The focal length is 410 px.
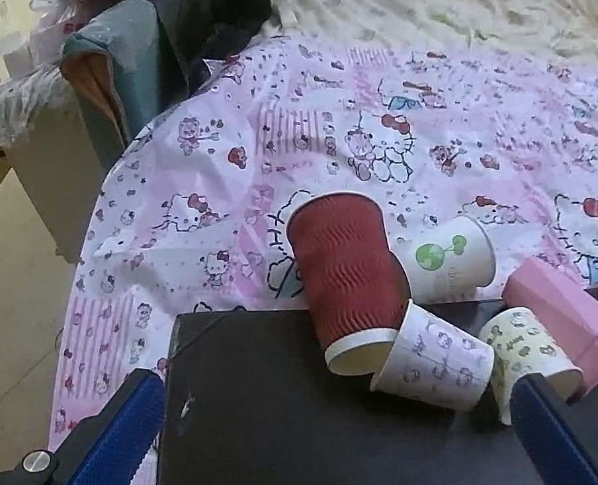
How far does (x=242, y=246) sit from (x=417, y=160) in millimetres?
260

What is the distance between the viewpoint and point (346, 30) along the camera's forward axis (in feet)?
2.884

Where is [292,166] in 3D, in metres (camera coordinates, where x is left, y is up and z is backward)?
(0.009, 0.093, -0.492)

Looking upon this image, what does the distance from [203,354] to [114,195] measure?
222 mm

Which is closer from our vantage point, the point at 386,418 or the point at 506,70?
the point at 386,418

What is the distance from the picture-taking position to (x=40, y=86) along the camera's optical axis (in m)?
0.592

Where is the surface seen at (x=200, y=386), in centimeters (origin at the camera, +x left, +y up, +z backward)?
(7.9, -11.1, -29.8)

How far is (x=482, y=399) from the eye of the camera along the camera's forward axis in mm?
276

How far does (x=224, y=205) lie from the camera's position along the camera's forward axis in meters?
0.445

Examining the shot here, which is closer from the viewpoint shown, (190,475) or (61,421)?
(190,475)

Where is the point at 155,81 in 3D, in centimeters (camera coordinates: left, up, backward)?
(20.1, 22.2, -50.9)

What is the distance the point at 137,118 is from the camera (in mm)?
472

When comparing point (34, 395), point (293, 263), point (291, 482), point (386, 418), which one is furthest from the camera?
point (34, 395)

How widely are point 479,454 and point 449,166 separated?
35.6 centimetres

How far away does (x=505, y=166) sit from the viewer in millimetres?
484

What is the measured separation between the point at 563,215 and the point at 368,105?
1.057ft

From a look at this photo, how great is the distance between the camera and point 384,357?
27.5cm

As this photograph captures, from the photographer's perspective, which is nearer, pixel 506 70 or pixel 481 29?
pixel 506 70

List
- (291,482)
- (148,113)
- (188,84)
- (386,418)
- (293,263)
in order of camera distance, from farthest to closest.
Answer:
(188,84)
(148,113)
(293,263)
(386,418)
(291,482)

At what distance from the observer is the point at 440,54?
76.5 cm

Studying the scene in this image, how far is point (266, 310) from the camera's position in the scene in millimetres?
354

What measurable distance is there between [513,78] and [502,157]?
0.991ft

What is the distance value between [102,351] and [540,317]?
381 millimetres
